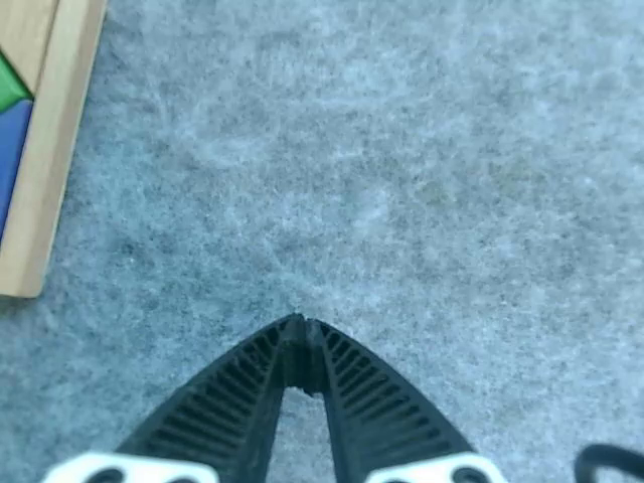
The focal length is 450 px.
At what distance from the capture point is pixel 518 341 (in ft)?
0.424

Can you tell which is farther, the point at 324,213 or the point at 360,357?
the point at 324,213

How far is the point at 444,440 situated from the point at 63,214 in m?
0.126

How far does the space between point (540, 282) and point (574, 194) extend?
27 millimetres

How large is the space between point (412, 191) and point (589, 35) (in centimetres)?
7.2

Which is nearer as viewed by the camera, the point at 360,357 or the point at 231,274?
the point at 360,357

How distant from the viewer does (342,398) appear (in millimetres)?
93

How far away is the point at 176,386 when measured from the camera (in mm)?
131

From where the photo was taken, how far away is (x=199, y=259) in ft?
0.445

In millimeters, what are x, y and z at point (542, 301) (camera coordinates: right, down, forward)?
(60, 17, 130)

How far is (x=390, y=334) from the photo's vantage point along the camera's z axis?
13.1cm

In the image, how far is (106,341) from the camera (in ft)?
0.439

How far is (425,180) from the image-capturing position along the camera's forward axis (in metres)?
0.135

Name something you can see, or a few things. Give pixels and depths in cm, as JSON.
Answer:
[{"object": "grey worktop", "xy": [403, 152], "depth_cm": 13.6}]

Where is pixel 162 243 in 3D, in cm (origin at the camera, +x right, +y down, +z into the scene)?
(-5.1, 0.0, 13.7)

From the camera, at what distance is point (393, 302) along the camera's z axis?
0.132 meters

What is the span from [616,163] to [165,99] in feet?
0.449
